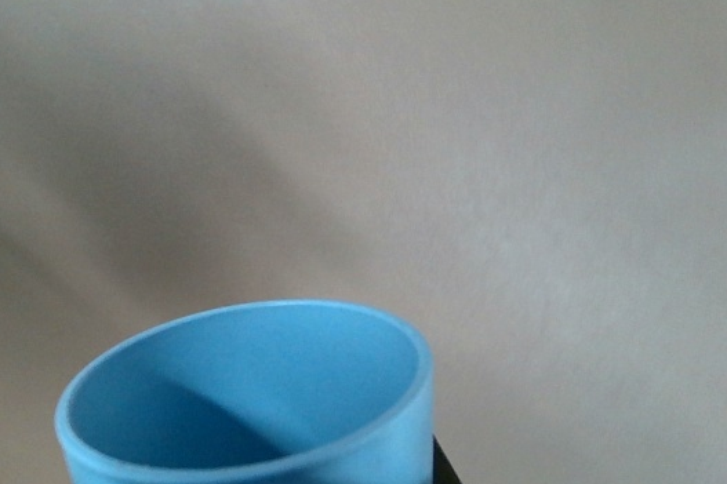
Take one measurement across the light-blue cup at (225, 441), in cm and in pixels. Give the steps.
True size: about 7.2 cm
Edges: (61, 441), (432, 441)
Apparent size = 432 - 61 = 371 px
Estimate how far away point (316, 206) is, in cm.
31.8
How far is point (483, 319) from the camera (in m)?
0.322
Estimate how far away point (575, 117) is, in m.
0.293
